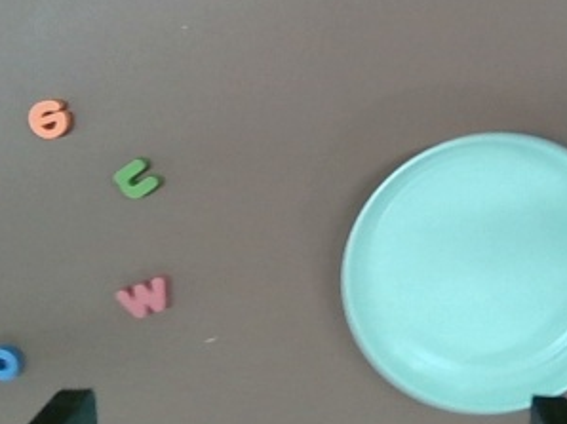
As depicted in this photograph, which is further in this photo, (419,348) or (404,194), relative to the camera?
(419,348)

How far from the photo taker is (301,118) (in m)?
0.497

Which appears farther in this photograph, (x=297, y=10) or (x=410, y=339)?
(x=410, y=339)

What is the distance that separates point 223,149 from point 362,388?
7.97 inches

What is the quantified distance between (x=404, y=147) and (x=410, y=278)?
0.304 feet

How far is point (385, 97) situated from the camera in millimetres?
485

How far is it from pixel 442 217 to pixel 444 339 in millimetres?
91

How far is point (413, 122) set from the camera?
0.487 meters

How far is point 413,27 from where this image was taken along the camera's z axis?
1.540ft

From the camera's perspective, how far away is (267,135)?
1.651 ft

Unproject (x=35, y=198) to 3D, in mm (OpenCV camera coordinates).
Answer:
(-172, -11, 538)

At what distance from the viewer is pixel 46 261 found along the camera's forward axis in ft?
1.805

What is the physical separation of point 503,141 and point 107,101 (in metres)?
0.267

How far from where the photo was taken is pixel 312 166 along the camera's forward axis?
505 millimetres

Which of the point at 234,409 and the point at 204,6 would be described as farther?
the point at 234,409

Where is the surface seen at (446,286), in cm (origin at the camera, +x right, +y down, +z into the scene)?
(11.4, 5.2, 51.3)

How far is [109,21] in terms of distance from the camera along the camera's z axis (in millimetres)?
495

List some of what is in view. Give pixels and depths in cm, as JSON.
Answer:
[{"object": "green plate", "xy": [491, 272], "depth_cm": 50.6}]
